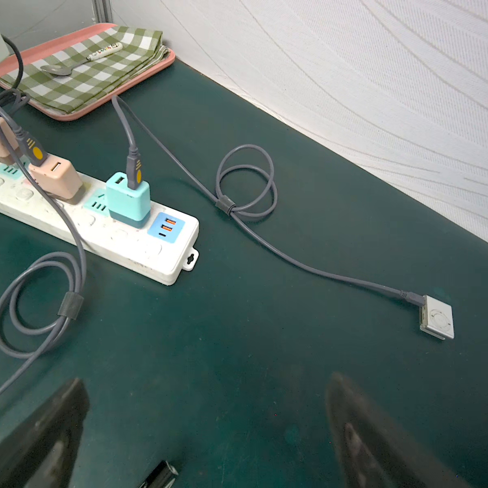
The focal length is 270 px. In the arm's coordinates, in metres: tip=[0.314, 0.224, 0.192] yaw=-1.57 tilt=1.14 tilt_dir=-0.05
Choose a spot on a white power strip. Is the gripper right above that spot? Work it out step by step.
White power strip: pixel (152, 249)
Going straight down, the gripper lands at: (181, 441)
Error right in the picture: about -0.043 m
Error up in the picture: about 0.161 m
Picture right, in the arm's axes = (cos(yaw), sin(yaw)) = (cos(-1.57), sin(-1.57)) = (0.001, -1.000)
Picture up, in the arm's axes = (-sin(yaw), cos(yaw)) = (1.000, 0.001)
Move = error right * picture right + error up * picture up = -0.043 * (0.001, -1.000) + 0.161 * (1.000, 0.001) = (0.161, 0.043) m
New position = tip + move = (0.314, 0.224) + (0.161, 0.043) = (0.475, 0.267) m
Length of the move = sqrt(0.161^2 + 0.043^2) = 0.167 m
Lined up (within 0.02 m)? 0.167 >= 0.02, so no
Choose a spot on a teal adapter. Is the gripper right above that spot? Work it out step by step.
Teal adapter: pixel (128, 202)
Going straight down, the gripper lands at: (181, 441)
Error right in the picture: about -0.071 m
Error up in the picture: about 0.190 m
Picture right, in the arm's axes = (cos(yaw), sin(yaw)) = (cos(-1.57), sin(-1.57)) = (0.001, -1.000)
Picture up, in the arm's axes = (-sin(yaw), cos(yaw)) = (1.000, 0.001)
Move = error right * picture right + error up * picture up = -0.071 * (0.001, -1.000) + 0.190 * (1.000, 0.001) = (0.190, 0.071) m
New position = tip + move = (0.314, 0.224) + (0.190, 0.071) = (0.504, 0.295) m
Length of the move = sqrt(0.190^2 + 0.071^2) = 0.203 m
Lined up (within 0.02 m)? 0.203 >= 0.02, so no
